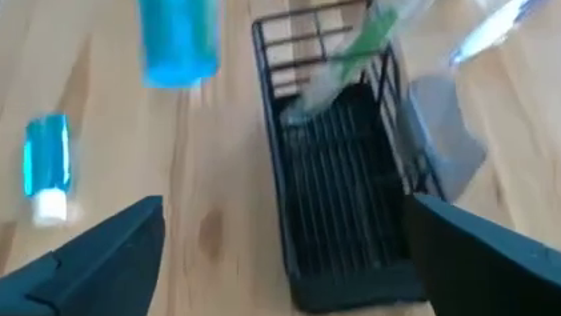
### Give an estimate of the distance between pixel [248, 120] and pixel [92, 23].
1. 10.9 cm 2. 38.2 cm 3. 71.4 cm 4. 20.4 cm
4

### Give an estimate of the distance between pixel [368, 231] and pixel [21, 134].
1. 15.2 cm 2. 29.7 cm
2

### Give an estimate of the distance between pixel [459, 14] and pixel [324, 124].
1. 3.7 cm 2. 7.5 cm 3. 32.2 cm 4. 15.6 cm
4

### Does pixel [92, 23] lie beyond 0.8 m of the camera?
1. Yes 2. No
2

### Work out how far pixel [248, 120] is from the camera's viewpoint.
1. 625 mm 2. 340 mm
2

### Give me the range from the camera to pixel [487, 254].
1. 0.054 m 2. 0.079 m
2

